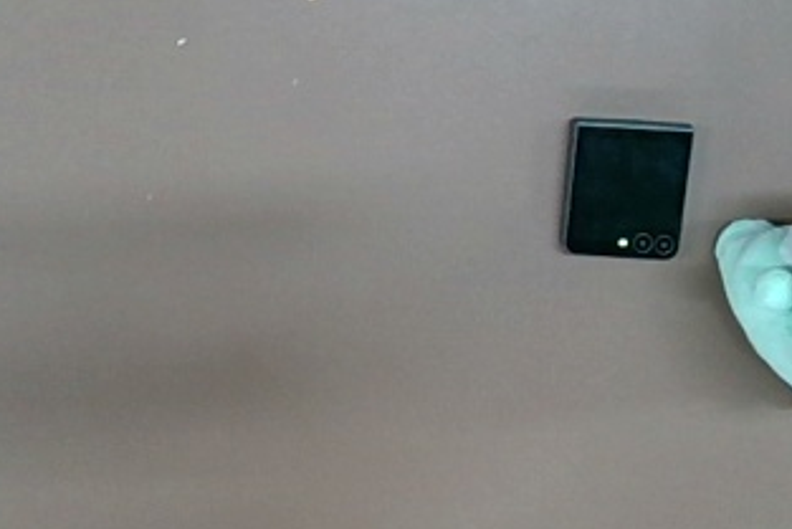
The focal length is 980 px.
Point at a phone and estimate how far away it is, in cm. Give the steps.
Location: (631, 165)
Edge pixels: (621, 257), (632, 121)
Apparent size = sqrt((632 - 621)^2 + (257 - 121)^2) = 136 px
Real size ≈ 8.3 cm
Depth = focal length * real size / apparent size = 980 * 8.3 / 136 = 59.8 cm
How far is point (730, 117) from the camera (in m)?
0.589
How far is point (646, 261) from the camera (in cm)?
61.0
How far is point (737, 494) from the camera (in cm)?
64.2
